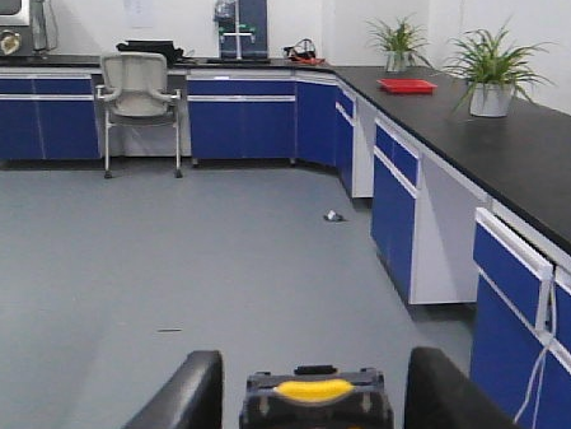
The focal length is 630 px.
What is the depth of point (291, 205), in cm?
392.2
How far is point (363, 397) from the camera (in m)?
0.110
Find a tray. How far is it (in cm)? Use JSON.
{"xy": [398, 87], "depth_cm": 320.6}
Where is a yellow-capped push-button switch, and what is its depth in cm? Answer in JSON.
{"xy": [328, 390], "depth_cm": 11.3}
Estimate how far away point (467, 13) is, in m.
3.781
